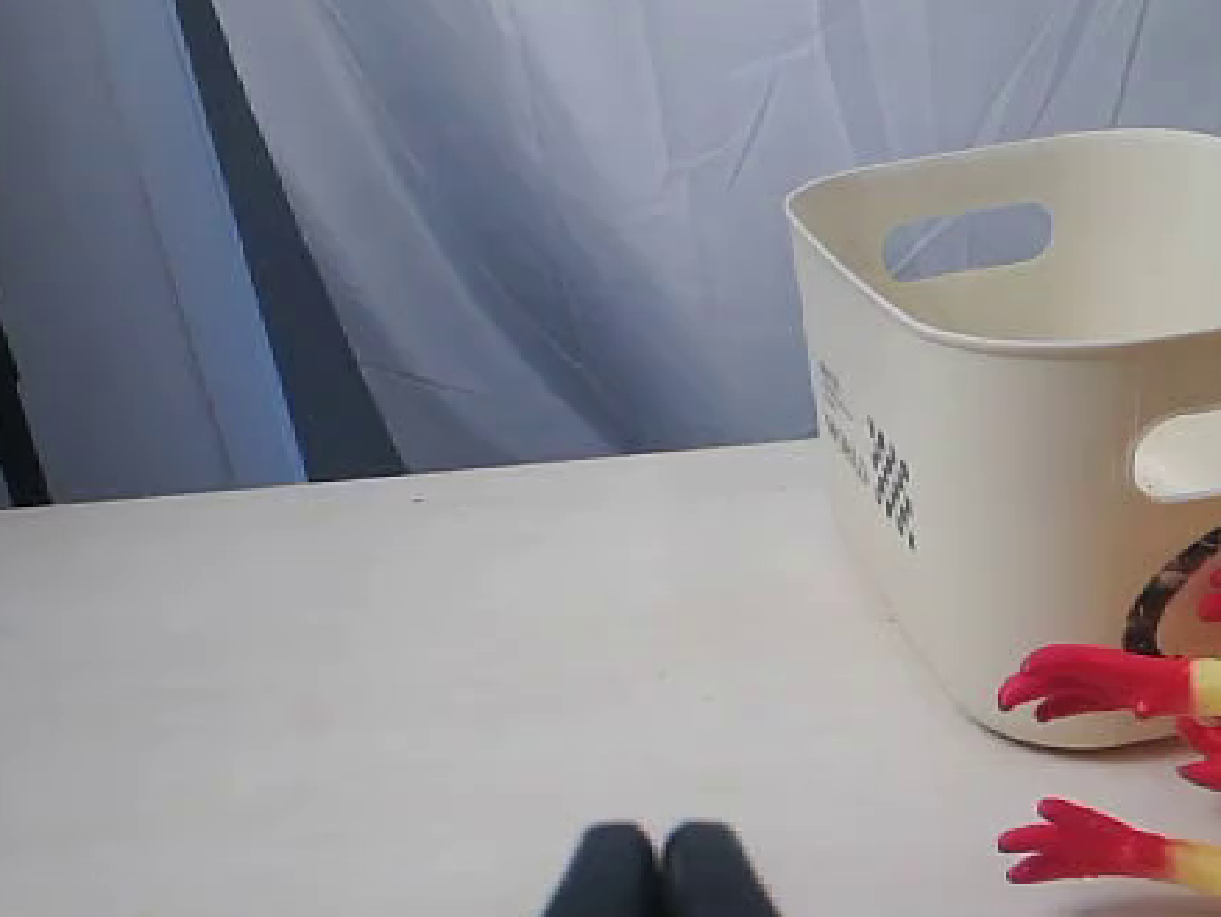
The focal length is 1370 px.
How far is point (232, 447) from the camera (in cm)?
113.0
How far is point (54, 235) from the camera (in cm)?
106.2
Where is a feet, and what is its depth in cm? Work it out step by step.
Position in the image: (1077, 840)
Edge pixels: (999, 843), (1163, 836)
Apparent size = √((1163 − 999)² + (843 − 836)²) = 164 px
Real size ≈ 4.2 cm
Distance = focal length × real size ÷ apparent size = 1370 × 4.2 ÷ 164 = 35.1 cm
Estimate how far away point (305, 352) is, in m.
1.016
